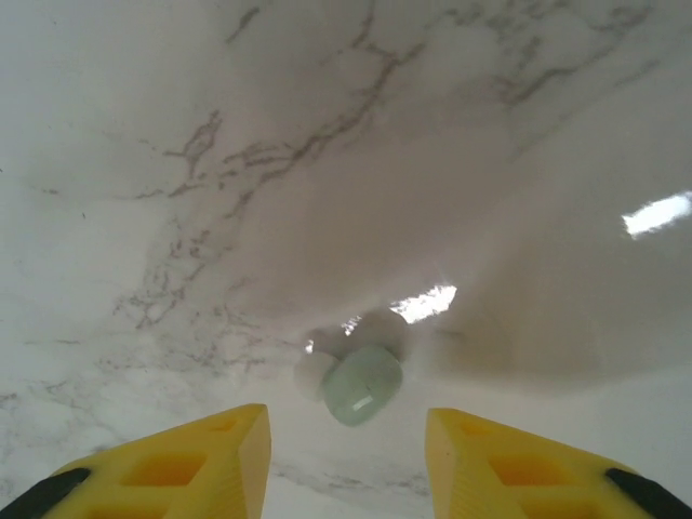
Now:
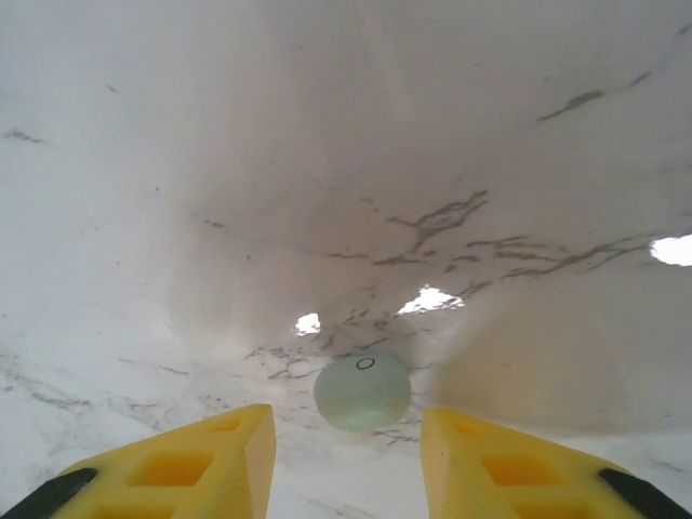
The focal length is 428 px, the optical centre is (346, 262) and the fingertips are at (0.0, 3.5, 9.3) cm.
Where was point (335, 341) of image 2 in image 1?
[169, 277]
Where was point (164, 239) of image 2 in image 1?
[19, 215]
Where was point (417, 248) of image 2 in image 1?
[192, 173]
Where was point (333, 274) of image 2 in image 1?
[146, 214]
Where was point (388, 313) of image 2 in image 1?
[195, 239]
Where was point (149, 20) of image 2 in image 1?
out of view
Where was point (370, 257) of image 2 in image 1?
[164, 191]
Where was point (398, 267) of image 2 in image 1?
[186, 195]
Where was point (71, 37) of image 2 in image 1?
out of view
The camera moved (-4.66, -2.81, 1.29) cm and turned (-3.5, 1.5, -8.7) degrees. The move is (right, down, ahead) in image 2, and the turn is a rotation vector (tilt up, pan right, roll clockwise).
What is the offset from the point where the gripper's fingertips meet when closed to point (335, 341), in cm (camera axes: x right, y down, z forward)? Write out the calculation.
Match in image 1: (169, 277)
Lens distortion: small
Without the rotation = (169, 277) rotated by (3.5, -1.5, 8.7) degrees = (157, 223)
Parallax in x = 157 - 335 = -178 px
Pixels from centre = 157 - 346 = -189 px
Depth = (focal length * move right - pixels from centre * move ahead) / parallax = (428 * (-4.66) - (-189) * 1.29) / (-178) = (-1994.48 - (-243.81)) / (-178) = -1750.67 / (-178) = 9.8 cm
Right of the camera = (x - centre x) * depth / focal length = (335 - 346) * 9.8 / 428 = -0.3 cm
Down from the camera = (y - centre y) * depth / focal length = (341 - 262) * 9.8 / 428 = 1.8 cm
From the fingertips = (right, down, depth) - fingertips = (-0.3, 1.8, 9.8) - (0.0, 3.5, 9.3) = (-0.3, -1.7, 0.5) cm
Between the fingers? maybe
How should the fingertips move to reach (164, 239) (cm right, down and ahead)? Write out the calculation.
Match in image 1: (19, 215)
Lens distortion: small
Without the rotation = (19, 215) rotated by (3.5, -1.5, 8.7) degrees = (10, 136)
Parallax in x = 10 - 164 = -154 px
Pixels from centre = 10 - 346 = -336 px
Depth = (focal length * move right - pixels from centre * move ahead) / parallax = (428 * (-4.66) - (-336) * 1.29) / (-154) = (-1994.48 - (-433.44)) / (-154) = -1561.04 / (-154) = 10.1 cm
Right of the camera = (x - centre x) * depth / focal length = (164 - 346) * 10.1 / 428 = -4.3 cm
Down from the camera = (y - centre y) * depth / focal length = (239 - 262) * 10.1 / 428 = -0.5 cm
From the fingertips = (right, down, depth) - fingertips = (-4.3, -0.5, 10.1) - (0.0, 3.5, 9.3) = (-4.3, -4.0, 0.8) cm
Between the fingers? no
